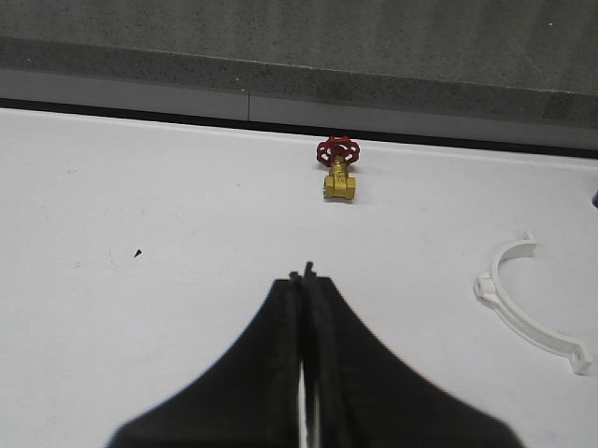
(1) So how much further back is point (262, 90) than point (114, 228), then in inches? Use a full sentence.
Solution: The depth of point (262, 90) exceeds that of point (114, 228) by 4.6 inches.
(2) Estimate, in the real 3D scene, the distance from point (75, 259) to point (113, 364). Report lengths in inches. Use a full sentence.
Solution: A string stretched from point (75, 259) to point (113, 364) would measure 4.7 inches.
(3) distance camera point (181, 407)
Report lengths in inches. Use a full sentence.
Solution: The z-distance from the camera to point (181, 407) is 2.5 inches.
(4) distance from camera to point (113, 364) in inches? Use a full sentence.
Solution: The camera depth at point (113, 364) is 13.8 inches.
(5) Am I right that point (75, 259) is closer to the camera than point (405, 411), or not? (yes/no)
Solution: No.
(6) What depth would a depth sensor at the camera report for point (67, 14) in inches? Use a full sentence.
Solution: From the viewpoint of this photo, point (67, 14) is 23.2 inches away.
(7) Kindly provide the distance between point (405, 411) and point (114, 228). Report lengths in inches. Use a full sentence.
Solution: The vector from point (405, 411) to point (114, 228) has a length of 17.3 inches.
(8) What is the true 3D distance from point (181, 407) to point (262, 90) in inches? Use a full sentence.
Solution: Going straight from point (181, 407) to point (262, 90) covers 21.2 inches.
